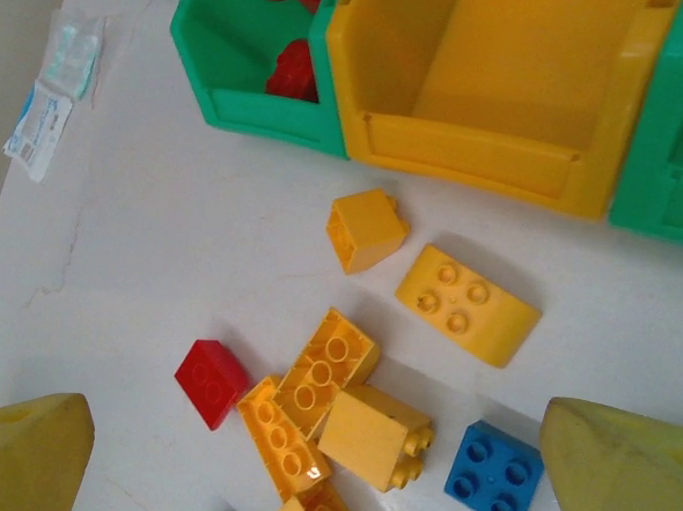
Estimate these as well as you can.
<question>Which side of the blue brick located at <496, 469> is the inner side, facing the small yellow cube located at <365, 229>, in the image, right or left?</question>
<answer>left</answer>
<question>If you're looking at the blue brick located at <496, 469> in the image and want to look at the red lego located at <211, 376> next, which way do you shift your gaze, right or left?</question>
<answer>left</answer>
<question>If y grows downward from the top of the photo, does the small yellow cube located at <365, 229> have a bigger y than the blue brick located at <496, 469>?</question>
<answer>no</answer>
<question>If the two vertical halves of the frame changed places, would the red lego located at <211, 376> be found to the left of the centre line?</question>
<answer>no</answer>
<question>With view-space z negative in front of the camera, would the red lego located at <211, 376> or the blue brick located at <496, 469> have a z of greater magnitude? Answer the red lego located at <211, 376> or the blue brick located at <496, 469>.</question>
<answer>the red lego</answer>
